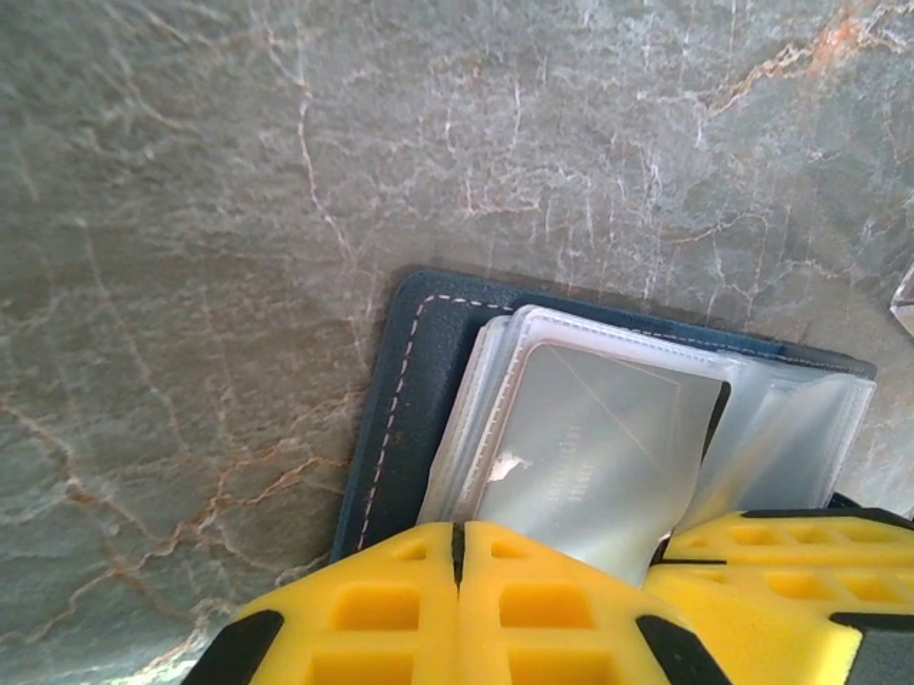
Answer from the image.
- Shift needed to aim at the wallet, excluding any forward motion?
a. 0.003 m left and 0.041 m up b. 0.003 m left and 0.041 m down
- a. 0.003 m left and 0.041 m up
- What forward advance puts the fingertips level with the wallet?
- 0.007 m
